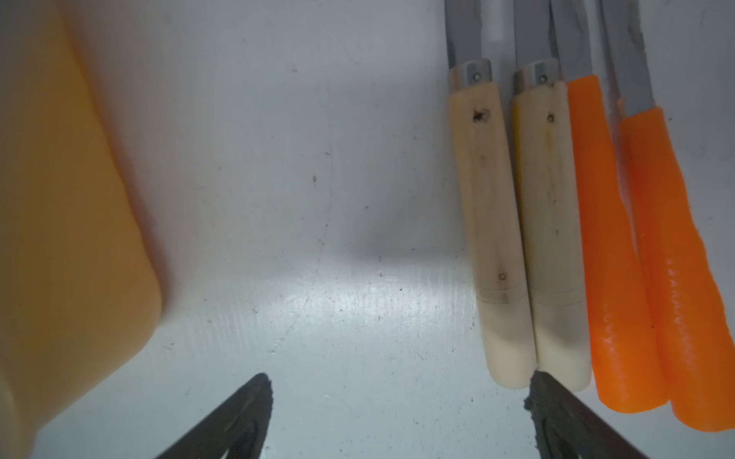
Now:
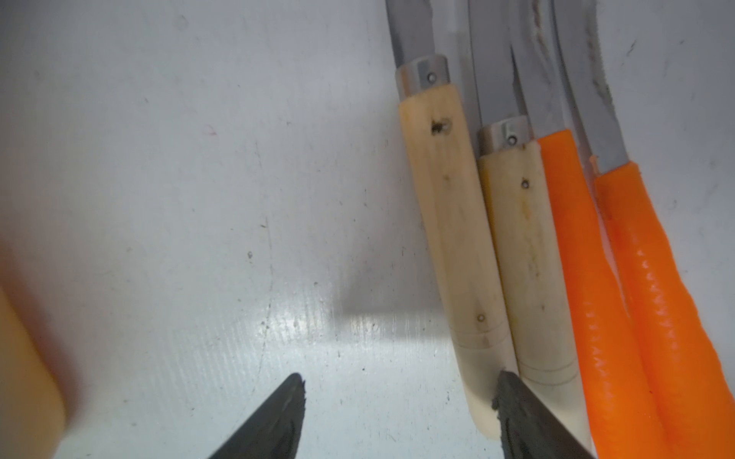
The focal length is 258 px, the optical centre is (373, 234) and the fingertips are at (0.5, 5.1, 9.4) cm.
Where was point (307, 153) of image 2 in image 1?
[370, 92]
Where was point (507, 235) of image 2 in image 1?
[532, 164]
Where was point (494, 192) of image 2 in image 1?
[522, 126]
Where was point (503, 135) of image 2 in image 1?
[535, 74]
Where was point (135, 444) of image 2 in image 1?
[209, 338]
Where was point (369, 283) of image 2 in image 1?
[411, 210]
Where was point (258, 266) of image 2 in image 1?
[320, 189]
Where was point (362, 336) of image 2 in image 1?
[402, 260]
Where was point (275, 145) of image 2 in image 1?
[343, 83]
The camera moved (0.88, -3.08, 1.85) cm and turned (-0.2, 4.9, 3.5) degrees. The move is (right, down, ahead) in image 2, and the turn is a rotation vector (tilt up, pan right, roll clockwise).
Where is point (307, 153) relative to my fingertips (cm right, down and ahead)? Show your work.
Same point in image 1: (370, 92)
Lens distortion: small, but non-square pixels can throw off triangulation
Estimated depth ≈ 9.5 cm
Right of the camera ≈ -2.4 cm
Down from the camera ≈ -2.8 cm
Offset = (right, down, depth) − fingertips = (-2.4, -2.8, 9.5) − (0.5, 5.1, 9.4) = (-2.9, -7.9, 0.1) cm
Between the fingers? no
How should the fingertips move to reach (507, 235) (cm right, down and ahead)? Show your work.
Same point in image 1: (532, 164)
Lens distortion: small
Corrected for the turn = (532, 164) rotated by (0.2, -4.9, -3.5) degrees = (499, 158)
Shift in y = 158 − 235 = -77 px
Pixels from centre = 158 − 234 = -76 px
Depth = (focal length × move down − pixels from centre × move ahead) ÷ shift = (258 × (-3.08) − (-76) × 1.85) ÷ (-77) = (-794.64 − (-140.6)) ÷ (-77) = -654.04 ÷ (-77) = 8.5 cm
Right of the camera = (x − centre x) × depth ÷ focal length = (507 − 373) × 8.5 ÷ 258 = 4.4 cm
Down from the camera = (y − centre y) × depth ÷ focal length = (235 − 234) × 8.5 ÷ 258 = 0.0 cm
Offset = (right, down, depth) − fingertips = (4.4, 0.0, 8.5) − (0.5, 5.1, 9.4) = (3.9, -5.1, -0.9) cm
Between the fingers? no
